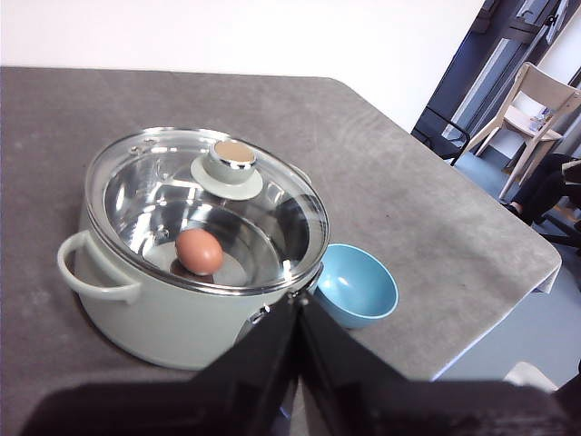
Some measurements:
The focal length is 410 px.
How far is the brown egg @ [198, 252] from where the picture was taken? The distance between the lens and the brown egg @ [198, 252] is 17.0 inches.
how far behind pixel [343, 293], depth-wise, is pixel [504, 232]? Relative to the camera, pixel [504, 232] is deeper than pixel [343, 293] by 12.2 inches.
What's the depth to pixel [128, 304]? The depth at pixel [128, 304] is 13.5 inches.
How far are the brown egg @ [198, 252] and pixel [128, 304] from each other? The real-world distance between the brown egg @ [198, 252] and pixel [128, 304] is approximately 4.0 inches.
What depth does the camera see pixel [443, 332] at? Along the camera's viewing axis, pixel [443, 332] is 22.9 inches out.
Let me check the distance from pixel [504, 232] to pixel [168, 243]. The direct distance between pixel [504, 232] and pixel [168, 243] works out to 27.4 inches.
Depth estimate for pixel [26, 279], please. Seen from the camera, pixel [26, 279] lies at a depth of 17.0 inches.
